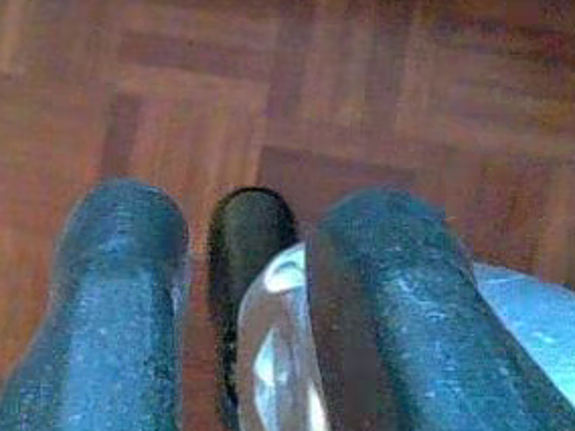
- the surface at x=173, y=389 distance from viewpoint: 6.6 centimetres
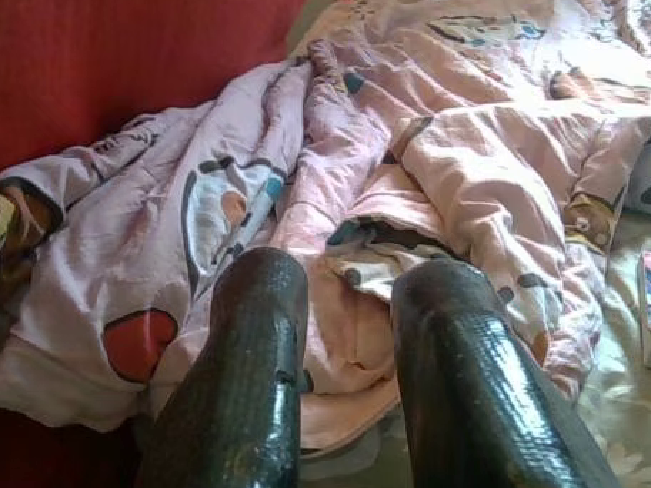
- the crumpled pink cartoon-print blanket at x=444, y=156 distance from viewpoint: 50.8 centimetres
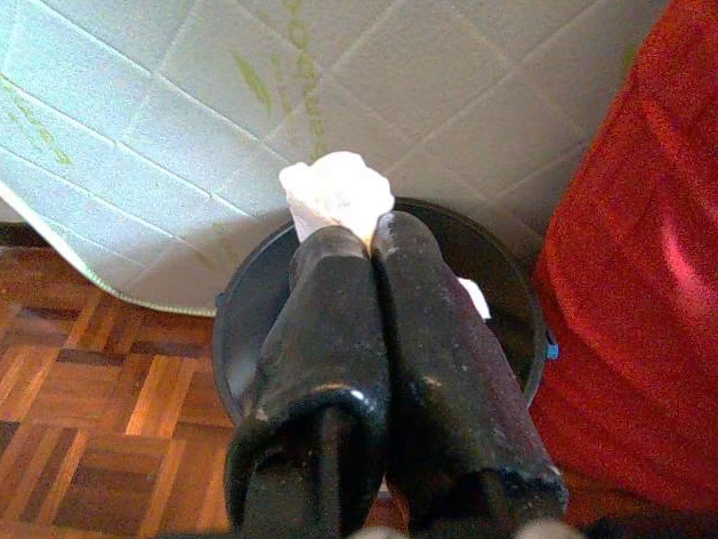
- the surface at x=491, y=61 distance from viewpoint: 34.9 centimetres
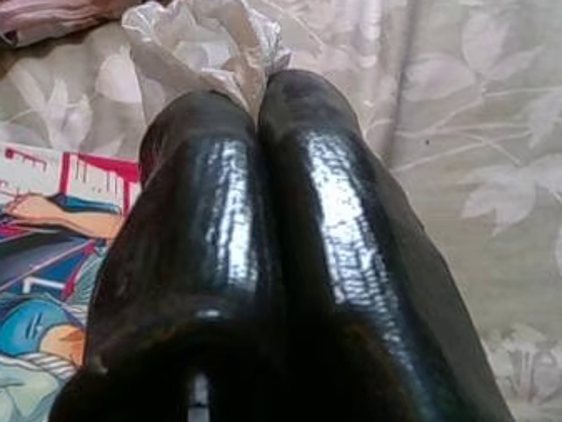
- the crumpled white tissue at x=207, y=34 distance from viewpoint: 11.8 centimetres
